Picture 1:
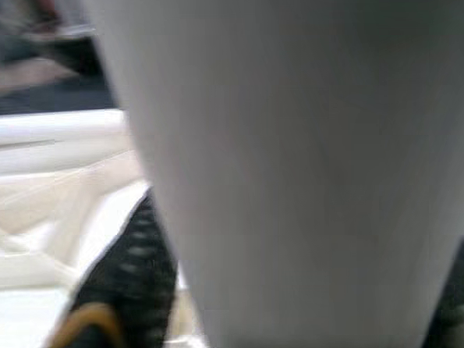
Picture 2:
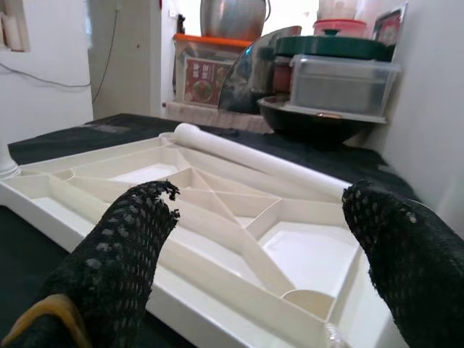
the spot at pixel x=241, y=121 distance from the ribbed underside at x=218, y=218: 0.84 meters
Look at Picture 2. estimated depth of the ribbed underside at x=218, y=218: 0.31 meters
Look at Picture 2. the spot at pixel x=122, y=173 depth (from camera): 0.46 meters
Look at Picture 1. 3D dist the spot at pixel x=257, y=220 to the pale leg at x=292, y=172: 0.01 meters
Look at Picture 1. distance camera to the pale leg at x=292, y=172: 0.05 meters
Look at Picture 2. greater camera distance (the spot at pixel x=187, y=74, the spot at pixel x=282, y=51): The spot at pixel x=187, y=74
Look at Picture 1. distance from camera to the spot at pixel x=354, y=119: 0.05 meters
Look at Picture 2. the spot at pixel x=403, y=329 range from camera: 0.07 meters
